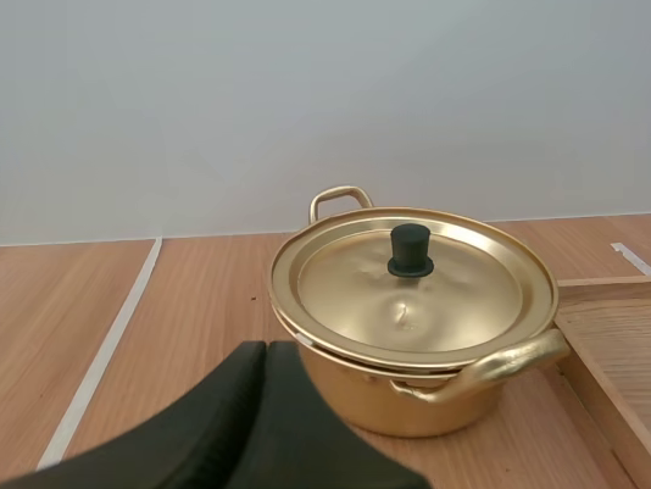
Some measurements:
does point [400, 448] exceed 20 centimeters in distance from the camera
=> Yes
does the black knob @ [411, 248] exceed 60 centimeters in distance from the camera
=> No
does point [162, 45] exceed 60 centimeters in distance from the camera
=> No
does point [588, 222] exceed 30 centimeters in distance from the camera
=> Yes
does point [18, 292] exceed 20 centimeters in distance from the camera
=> Yes
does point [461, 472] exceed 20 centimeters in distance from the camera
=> Yes
